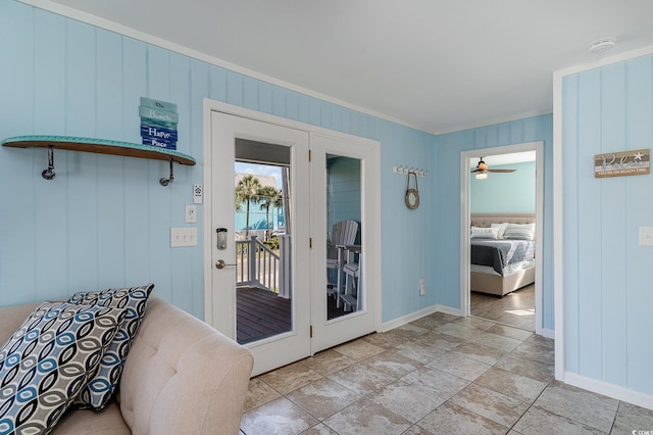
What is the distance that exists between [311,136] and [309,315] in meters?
1.64

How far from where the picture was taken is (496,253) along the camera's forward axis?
504 centimetres

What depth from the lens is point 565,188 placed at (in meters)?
2.55

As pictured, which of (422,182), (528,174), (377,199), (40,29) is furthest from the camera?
(528,174)

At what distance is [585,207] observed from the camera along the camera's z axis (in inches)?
96.8

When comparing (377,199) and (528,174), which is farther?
(528,174)

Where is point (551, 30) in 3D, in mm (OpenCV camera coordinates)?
(1412, -1175, 2010)

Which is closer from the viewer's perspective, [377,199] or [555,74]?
[555,74]

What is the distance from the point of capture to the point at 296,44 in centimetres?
215

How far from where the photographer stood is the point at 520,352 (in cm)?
307

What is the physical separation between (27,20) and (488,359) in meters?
4.02

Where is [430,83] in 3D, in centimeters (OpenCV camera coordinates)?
(91, -118, 282)

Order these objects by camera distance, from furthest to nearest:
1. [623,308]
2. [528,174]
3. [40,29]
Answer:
[528,174]
[623,308]
[40,29]

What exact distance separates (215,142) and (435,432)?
2395 millimetres

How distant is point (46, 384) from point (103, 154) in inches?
51.2

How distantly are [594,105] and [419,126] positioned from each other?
1908mm

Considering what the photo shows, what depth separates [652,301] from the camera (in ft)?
7.21

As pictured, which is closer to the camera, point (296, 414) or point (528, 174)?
point (296, 414)

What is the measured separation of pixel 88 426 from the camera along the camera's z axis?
115cm

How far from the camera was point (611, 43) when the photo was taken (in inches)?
83.4

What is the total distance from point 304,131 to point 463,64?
1.39m

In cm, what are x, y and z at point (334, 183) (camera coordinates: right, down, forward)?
(8, -34, 322)

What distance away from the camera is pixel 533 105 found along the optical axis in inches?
133
